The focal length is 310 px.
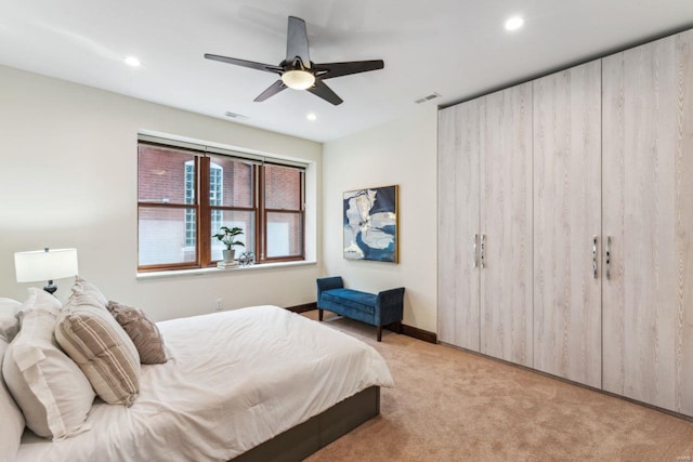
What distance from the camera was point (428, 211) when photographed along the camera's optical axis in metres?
3.79

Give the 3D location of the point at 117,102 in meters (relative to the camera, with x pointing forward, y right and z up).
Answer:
(3.38, -2.49, 1.40)

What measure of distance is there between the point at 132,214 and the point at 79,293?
2003mm

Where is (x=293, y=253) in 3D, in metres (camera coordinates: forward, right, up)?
(5.35, -0.91, -0.39)

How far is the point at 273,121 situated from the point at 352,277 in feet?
8.25

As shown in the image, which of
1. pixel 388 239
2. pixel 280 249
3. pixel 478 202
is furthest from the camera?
pixel 280 249

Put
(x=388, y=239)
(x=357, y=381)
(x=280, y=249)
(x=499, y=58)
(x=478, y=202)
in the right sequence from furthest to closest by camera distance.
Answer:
(x=280, y=249) → (x=388, y=239) → (x=478, y=202) → (x=499, y=58) → (x=357, y=381)

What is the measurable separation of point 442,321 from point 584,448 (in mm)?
1767

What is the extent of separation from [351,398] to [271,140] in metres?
3.82

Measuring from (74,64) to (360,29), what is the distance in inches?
101

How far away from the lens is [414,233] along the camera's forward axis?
155 inches

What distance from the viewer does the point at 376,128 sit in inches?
173

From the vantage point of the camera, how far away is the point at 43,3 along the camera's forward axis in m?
2.03

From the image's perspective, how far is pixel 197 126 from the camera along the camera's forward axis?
397cm

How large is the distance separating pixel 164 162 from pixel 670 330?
5.28m

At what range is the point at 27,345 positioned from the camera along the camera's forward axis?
1203 mm

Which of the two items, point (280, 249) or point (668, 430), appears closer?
point (668, 430)

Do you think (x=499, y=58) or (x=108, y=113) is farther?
(x=108, y=113)

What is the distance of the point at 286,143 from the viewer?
4.86 m

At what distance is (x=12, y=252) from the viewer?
282 centimetres

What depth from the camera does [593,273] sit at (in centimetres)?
258

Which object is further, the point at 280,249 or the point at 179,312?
the point at 280,249

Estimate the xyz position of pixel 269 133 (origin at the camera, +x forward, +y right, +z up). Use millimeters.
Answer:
(4664, -1164, 1466)
